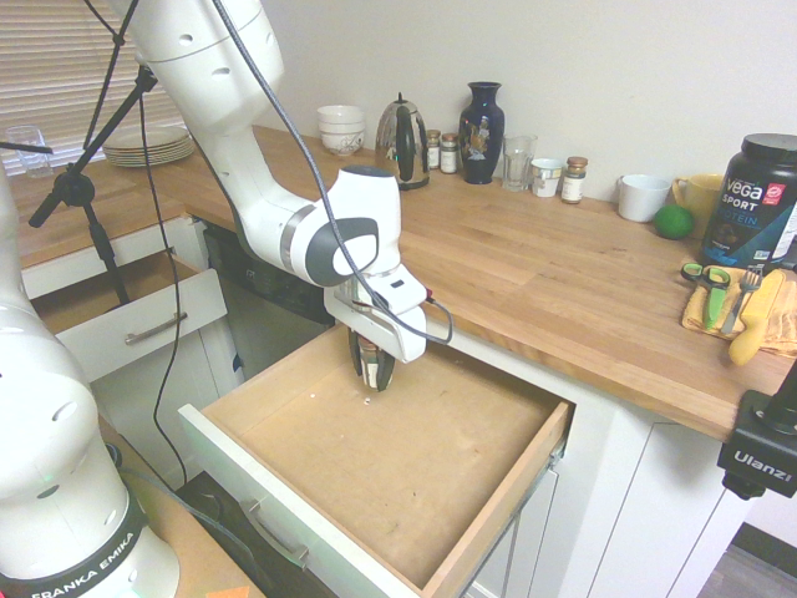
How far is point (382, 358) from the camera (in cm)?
73.4
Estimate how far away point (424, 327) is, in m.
0.672
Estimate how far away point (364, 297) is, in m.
0.664
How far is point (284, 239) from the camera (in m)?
0.573
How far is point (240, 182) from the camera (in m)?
0.571
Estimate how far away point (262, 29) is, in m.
0.403
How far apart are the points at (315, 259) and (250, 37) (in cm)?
23.2
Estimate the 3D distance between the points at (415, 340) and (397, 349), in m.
0.033
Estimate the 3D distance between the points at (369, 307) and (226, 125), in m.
0.326
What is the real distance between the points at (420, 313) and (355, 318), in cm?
12.0
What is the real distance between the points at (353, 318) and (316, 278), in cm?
18.5
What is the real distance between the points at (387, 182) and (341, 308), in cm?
23.1
